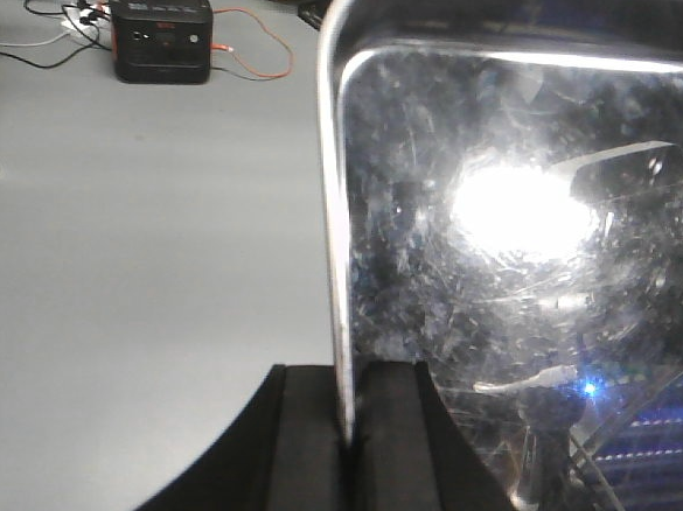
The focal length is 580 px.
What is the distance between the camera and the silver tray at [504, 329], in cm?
14.5 cm
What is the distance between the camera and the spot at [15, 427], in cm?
108.0 cm
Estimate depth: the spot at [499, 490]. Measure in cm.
8.0 cm
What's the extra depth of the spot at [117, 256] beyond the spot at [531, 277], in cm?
120.4 cm
